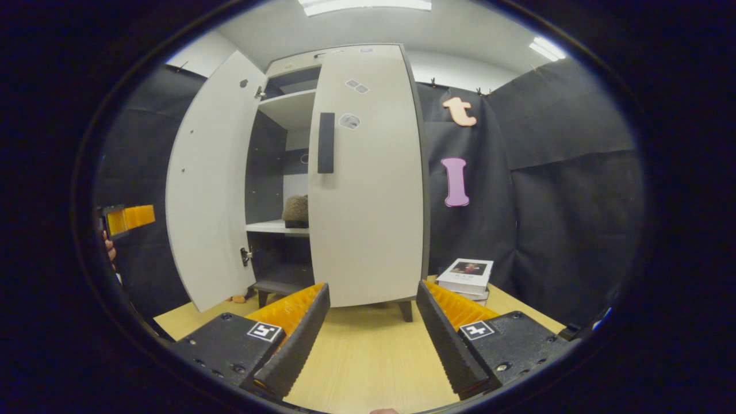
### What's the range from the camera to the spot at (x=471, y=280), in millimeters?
Approx. 499 mm.

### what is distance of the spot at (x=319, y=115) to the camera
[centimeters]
Approx. 33.4 cm.

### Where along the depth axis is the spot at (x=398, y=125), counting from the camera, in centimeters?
Approx. 38.7 cm.

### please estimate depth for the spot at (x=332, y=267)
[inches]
Approx. 13.8 in.

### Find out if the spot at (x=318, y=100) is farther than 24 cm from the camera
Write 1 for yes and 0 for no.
1

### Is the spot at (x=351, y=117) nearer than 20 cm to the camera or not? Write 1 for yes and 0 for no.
0

